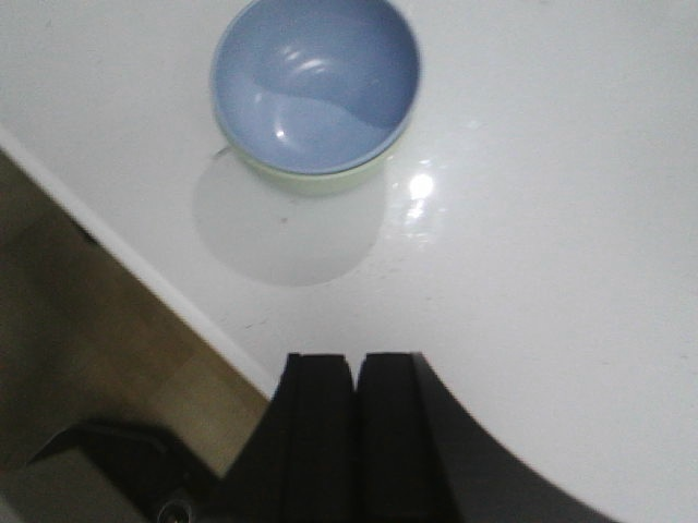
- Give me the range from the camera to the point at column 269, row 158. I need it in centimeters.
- 37.3 centimeters
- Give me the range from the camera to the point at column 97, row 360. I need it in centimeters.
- 109.4 centimeters
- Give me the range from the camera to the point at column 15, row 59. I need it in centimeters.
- 43.3 centimeters
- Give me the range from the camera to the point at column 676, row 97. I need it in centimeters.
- 44.4 centimeters
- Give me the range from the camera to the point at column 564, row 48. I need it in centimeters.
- 46.0 centimeters
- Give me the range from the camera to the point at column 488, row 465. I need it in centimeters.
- 7.7 centimeters
